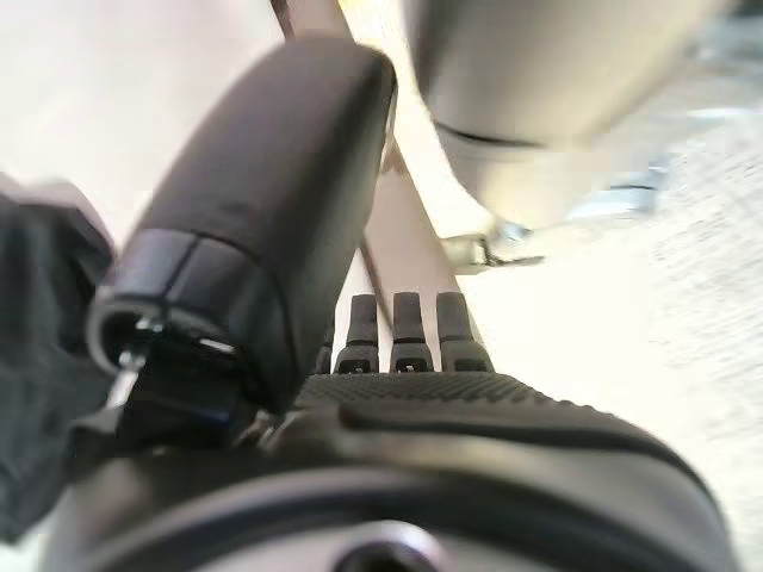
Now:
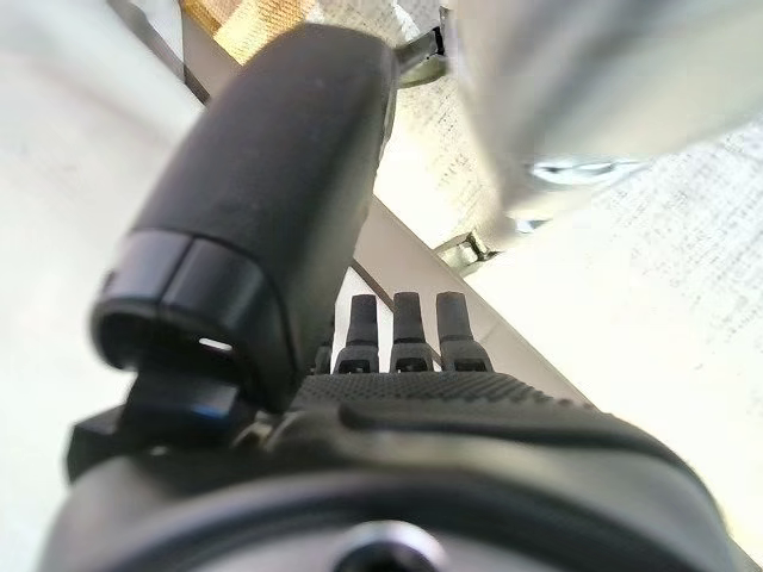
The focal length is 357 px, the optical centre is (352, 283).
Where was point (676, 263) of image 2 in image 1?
[675, 345]
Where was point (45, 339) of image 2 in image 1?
[23, 137]
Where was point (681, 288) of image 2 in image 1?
[668, 371]
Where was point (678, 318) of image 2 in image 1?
[652, 399]
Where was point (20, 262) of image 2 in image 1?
[28, 60]
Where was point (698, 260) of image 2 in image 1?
[699, 350]
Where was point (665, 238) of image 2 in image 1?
[677, 315]
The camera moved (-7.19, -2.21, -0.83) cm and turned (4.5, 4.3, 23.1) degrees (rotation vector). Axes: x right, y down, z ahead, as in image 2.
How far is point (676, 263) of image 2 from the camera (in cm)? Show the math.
Same point in image 1: (675, 345)
Lens distortion: small
With the camera's turn undone = (675, 345) rotated by (-4.5, -4.3, -23.1) degrees = (634, 249)
Parallax in x = 634 − 676 = -42 px
Pixels from centre = 634 − 352 = 282 px
Depth = (focal length × move right − pixels from centre × move ahead) ÷ parallax = (357 × (-7.19) − 282 × (-0.83)) ÷ (-42) = (-2566.83 − (-234.06)) ÷ (-42) = -2332.77 ÷ (-42) = 55.5 cm
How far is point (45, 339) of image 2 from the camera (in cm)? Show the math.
Same point in image 1: (23, 137)
Lens distortion: small
With the camera's turn undone = (23, 137) rotated by (-4.5, -4.3, -23.1) degrees = (-53, 311)
Parallax in x = -53 − 45 = -98 px
Pixels from centre = -53 − 352 = -405 px
Depth = (focal length × move right − pixels from centre × move ahead) ÷ parallax = (357 × (-7.19) − (-405) × (-0.83)) ÷ (-98) = (-2566.83 − 336.15) ÷ (-98) = -2902.98 ÷ (-98) = 29.6 cm
